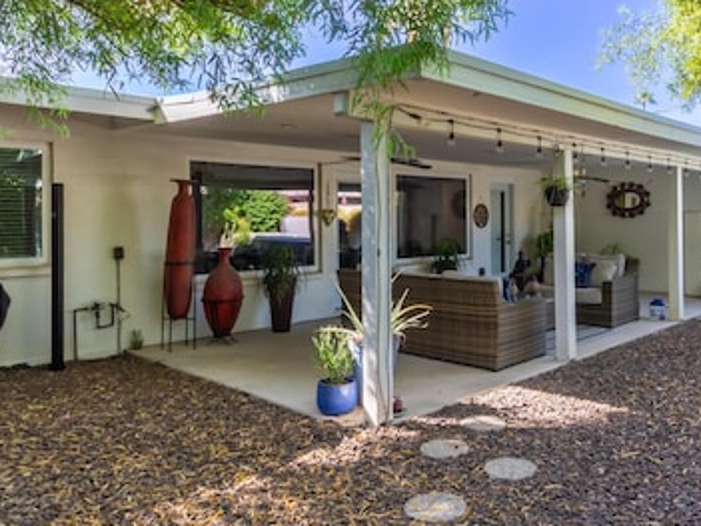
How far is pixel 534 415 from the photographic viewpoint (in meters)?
4.35

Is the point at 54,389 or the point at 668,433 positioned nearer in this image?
the point at 668,433

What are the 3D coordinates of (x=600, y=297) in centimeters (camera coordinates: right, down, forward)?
(337, 46, 742)

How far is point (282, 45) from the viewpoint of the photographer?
166 inches

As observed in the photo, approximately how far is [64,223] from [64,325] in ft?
3.56

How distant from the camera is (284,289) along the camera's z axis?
26.1 ft

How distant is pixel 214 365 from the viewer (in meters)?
6.38

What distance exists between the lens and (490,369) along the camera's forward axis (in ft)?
18.8

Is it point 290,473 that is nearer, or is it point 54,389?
point 290,473

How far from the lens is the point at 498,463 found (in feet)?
11.7

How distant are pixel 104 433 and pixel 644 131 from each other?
601 centimetres

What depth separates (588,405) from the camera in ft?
14.7

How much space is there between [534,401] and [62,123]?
521 cm

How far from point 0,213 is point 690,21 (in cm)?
756

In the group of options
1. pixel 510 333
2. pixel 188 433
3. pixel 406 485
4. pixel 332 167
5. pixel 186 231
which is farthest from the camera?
pixel 332 167

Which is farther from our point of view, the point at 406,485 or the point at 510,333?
the point at 510,333

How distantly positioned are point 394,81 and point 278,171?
14.7ft

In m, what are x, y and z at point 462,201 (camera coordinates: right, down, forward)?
(2.02, -1.11, 10.14)

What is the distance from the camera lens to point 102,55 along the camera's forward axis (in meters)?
4.56

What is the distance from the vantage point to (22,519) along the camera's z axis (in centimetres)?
336

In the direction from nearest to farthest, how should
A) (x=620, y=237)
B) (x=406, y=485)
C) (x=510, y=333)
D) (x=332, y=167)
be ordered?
(x=406, y=485) → (x=510, y=333) → (x=332, y=167) → (x=620, y=237)

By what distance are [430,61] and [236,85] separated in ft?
5.86

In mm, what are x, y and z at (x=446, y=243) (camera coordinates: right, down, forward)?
(1612, -336, 9462)
